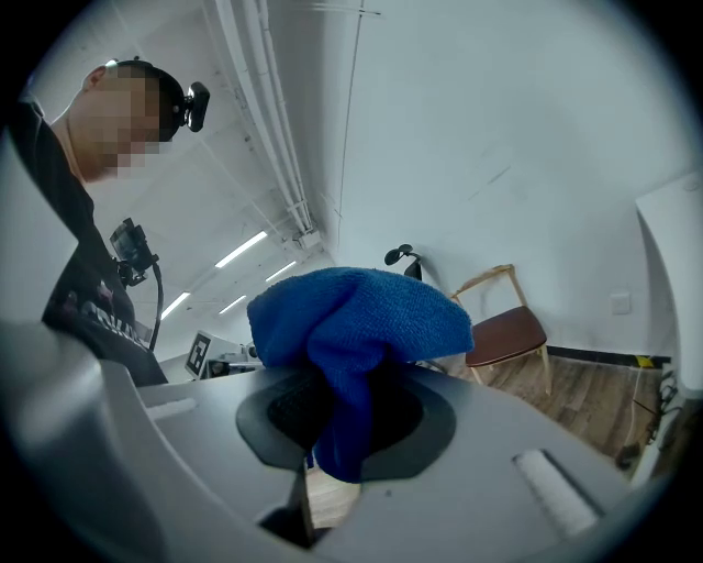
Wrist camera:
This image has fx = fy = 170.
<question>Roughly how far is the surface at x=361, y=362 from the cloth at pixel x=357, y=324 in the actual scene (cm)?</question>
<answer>2.0 centimetres</answer>
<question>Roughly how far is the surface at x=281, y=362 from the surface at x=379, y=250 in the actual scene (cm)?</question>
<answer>216.7 centimetres</answer>
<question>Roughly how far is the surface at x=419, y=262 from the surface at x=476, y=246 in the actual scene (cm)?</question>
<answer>44.8 centimetres</answer>
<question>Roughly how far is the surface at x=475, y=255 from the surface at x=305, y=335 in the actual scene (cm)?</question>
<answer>113.7 centimetres</answer>
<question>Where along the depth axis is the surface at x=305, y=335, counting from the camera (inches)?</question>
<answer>3.4 inches</answer>
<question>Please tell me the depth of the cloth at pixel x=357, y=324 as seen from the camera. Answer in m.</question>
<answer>0.077 metres</answer>
